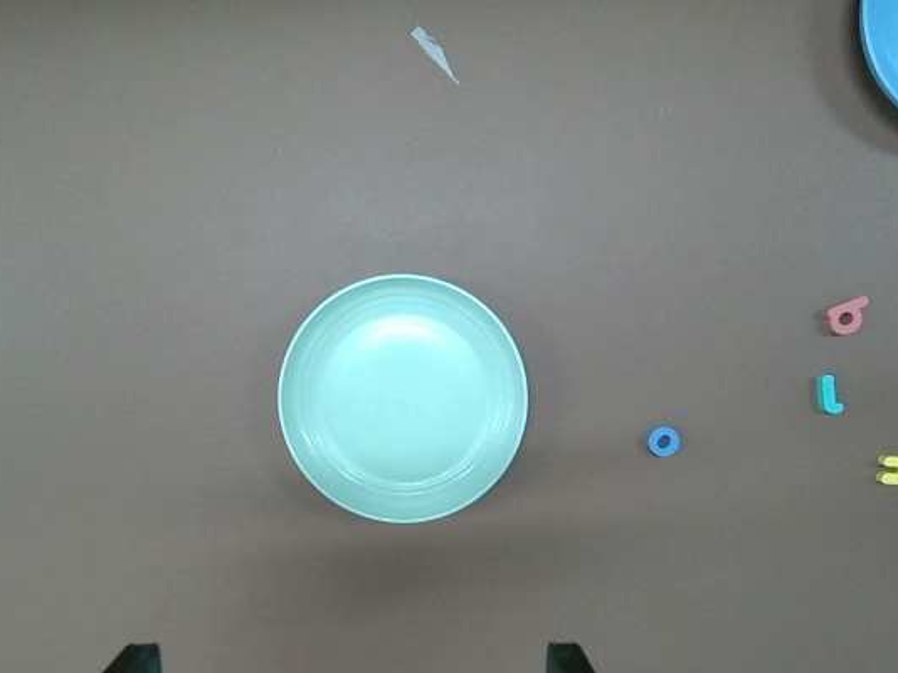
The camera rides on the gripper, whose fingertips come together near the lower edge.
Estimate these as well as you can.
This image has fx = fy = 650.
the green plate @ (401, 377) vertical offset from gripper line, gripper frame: Up: 57 mm.
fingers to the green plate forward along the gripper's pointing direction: 375 mm.
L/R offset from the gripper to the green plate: Right: 13 mm.
